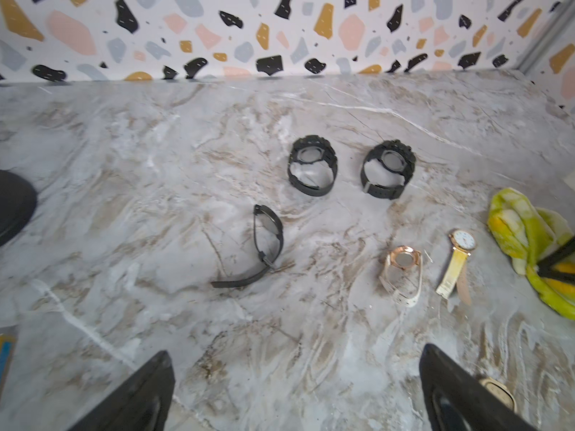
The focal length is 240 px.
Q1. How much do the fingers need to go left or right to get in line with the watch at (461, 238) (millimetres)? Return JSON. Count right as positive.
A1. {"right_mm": 230}

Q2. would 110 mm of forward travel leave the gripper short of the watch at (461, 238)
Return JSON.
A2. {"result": true}

